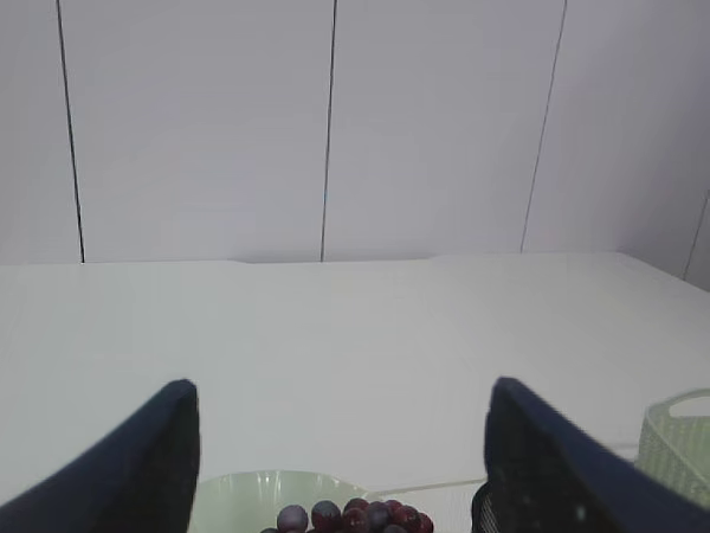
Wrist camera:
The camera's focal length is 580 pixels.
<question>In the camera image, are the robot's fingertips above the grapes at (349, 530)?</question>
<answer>Yes.</answer>
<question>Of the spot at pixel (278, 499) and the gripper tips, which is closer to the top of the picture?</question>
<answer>The gripper tips.</answer>
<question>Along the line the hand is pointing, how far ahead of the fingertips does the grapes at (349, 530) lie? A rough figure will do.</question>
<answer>Roughly 0.17 m.</answer>
